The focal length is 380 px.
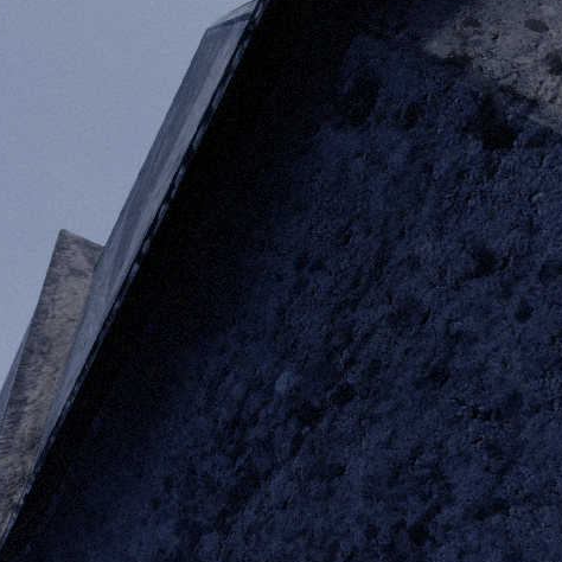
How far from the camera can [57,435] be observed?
327cm

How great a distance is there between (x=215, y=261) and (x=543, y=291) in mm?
2272

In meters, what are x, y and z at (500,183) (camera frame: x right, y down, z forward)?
(1.29, -0.58, 2.08)

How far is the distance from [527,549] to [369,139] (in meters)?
2.65

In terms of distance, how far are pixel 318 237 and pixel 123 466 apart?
2856mm

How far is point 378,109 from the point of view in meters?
2.36

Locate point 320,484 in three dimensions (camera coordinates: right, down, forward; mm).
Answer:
(298, 1440, 2847)

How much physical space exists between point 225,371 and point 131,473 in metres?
1.51

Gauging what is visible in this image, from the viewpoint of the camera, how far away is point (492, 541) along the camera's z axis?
2.34 metres

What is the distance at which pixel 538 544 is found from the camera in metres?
2.22

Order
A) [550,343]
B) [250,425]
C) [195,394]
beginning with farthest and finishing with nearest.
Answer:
[195,394], [250,425], [550,343]

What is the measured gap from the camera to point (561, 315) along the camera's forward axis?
2020mm

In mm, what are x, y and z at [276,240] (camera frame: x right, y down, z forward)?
(-22, -314, 2807)

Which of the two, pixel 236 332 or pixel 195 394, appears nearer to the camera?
pixel 236 332

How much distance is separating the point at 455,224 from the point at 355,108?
1019mm

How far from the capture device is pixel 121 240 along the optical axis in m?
6.41

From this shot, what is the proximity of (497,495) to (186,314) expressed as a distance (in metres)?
2.50

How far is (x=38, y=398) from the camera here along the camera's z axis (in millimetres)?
6041

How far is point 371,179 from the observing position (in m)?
2.43

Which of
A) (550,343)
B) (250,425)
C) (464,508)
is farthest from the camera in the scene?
(250,425)

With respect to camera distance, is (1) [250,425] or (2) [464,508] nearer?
(2) [464,508]

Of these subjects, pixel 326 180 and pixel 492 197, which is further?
pixel 326 180

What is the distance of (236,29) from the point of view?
402cm
